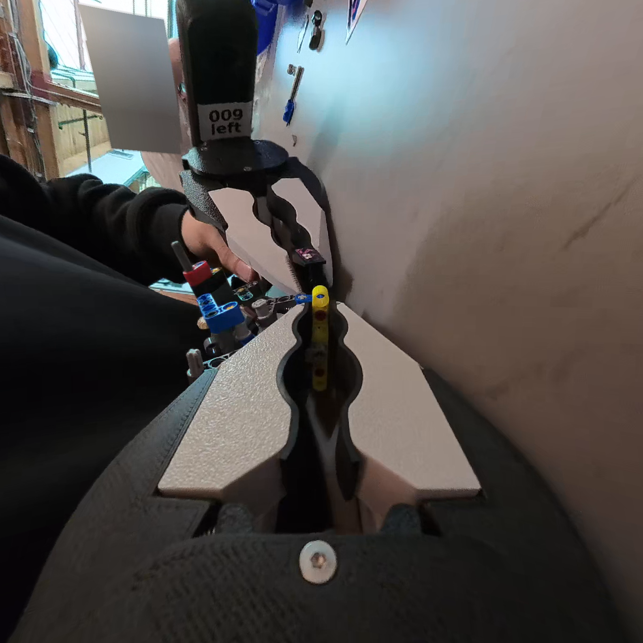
[request] Find the distance between the yellow beam at (319, 341) and the camera. (in cm)
[reply] 13.9 centimetres
[request] Which of the point at (57, 280) and the point at (266, 460) is the camera farther from?
[reply] the point at (57, 280)
[request] How far is it from the point at (617, 157) over to the yellow beam at (319, 341)? (in cm)
[reply] 10.2 centimetres
[request] depth of the point at (162, 356) relative to the point at (587, 104), how much more
(in cm)
[reply] 18.0 centimetres
[request] how far away is the point at (617, 157) from the camera in this shot
(in cm)
[reply] 6.5 centimetres
